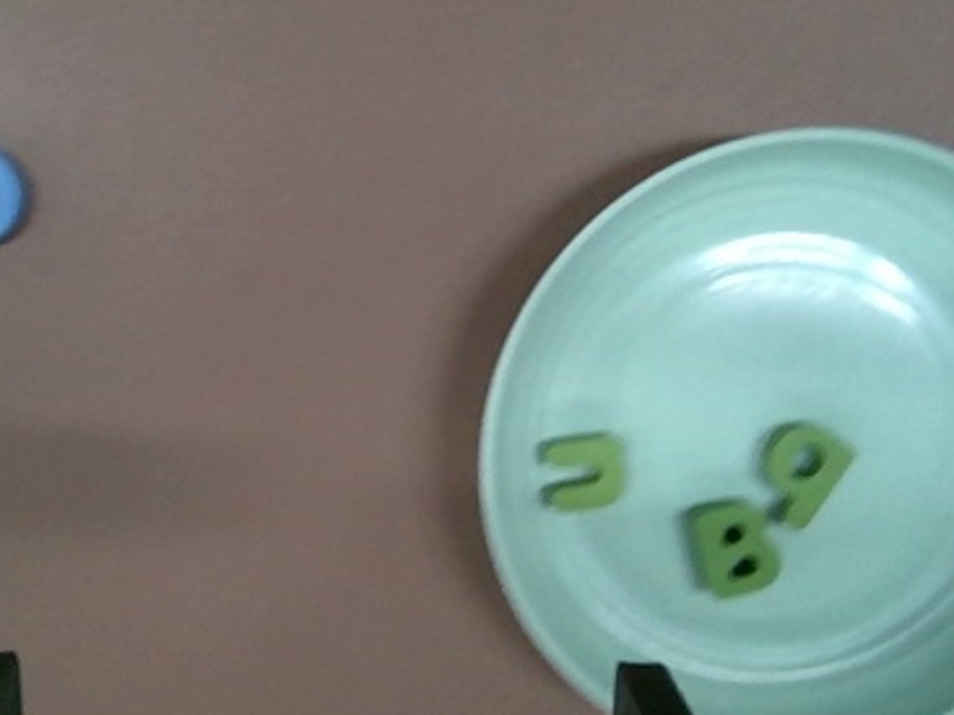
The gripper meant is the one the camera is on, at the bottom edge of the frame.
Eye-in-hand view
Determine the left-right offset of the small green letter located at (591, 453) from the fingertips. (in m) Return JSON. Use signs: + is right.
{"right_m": 0.076}

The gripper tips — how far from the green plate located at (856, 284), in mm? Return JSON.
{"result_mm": 237}

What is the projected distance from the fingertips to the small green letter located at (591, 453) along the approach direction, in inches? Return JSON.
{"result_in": 6.2}

